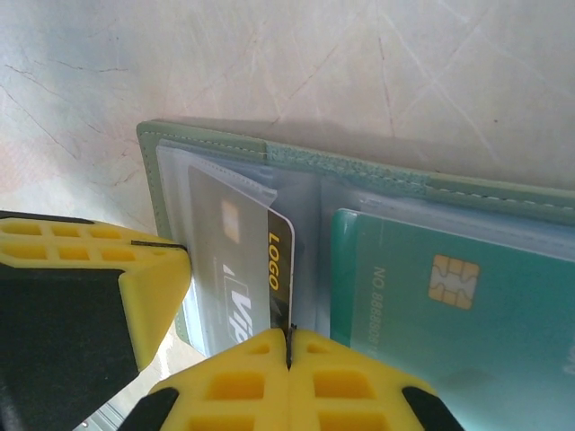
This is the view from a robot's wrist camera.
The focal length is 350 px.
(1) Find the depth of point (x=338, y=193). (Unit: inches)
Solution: 3.4 inches
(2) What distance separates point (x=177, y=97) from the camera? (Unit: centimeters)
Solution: 11.4 centimeters
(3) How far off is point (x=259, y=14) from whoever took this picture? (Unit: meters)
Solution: 0.088 meters
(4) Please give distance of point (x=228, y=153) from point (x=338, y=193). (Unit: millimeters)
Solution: 39 millimeters
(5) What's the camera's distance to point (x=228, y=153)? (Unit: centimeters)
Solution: 10.8 centimeters
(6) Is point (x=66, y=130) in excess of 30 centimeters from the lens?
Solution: No
